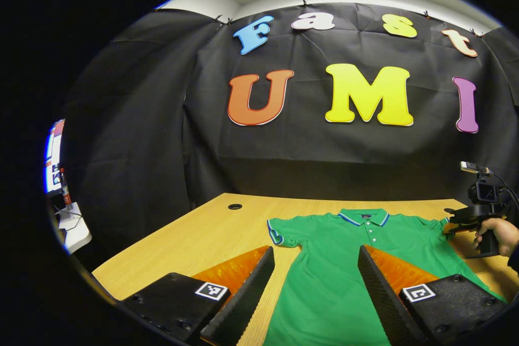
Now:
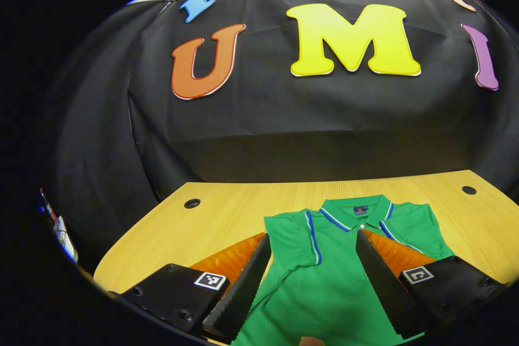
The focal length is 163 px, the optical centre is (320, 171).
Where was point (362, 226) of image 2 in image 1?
[366, 226]
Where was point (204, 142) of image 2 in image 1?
[250, 159]
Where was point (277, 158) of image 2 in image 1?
[308, 179]
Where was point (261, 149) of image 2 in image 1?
[298, 171]
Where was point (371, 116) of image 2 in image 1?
[376, 154]
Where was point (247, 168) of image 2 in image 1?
[283, 184]
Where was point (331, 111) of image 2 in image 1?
[350, 149]
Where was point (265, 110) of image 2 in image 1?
[305, 144]
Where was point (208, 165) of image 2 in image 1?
[248, 178]
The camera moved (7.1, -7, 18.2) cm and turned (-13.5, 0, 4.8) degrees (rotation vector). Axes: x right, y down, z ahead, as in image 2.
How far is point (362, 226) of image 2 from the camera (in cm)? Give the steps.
Same point in image 1: (366, 226)
Lens distortion: too large to triangulate
Depth ~ 31.5 cm
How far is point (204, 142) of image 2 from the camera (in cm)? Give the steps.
Same point in image 1: (250, 159)
Lens distortion: too large to triangulate
Depth ~ 41.6 cm
